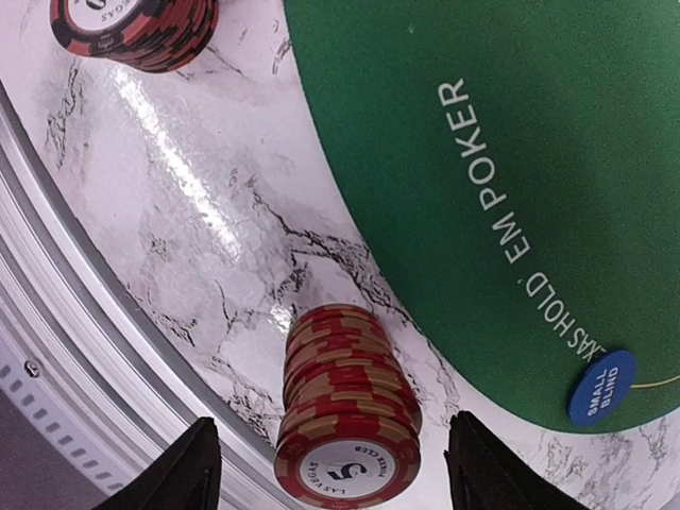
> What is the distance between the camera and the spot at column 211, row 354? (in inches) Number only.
5.4
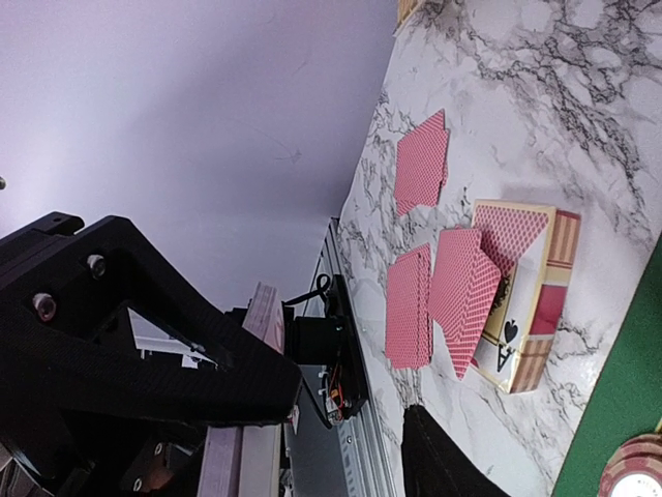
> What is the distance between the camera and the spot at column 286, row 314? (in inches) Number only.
16.1
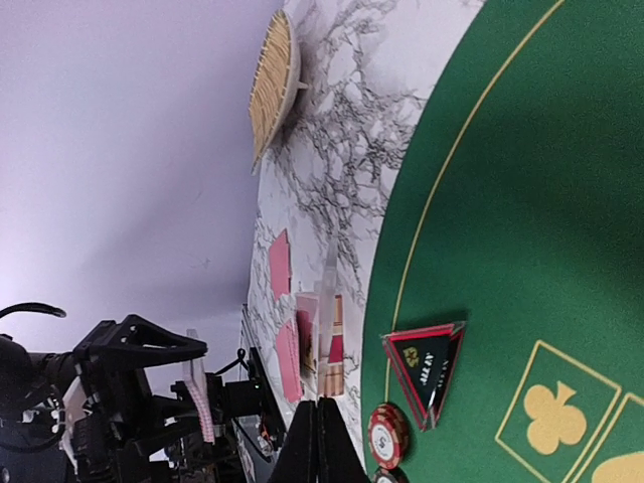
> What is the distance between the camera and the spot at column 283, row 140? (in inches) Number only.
17.9
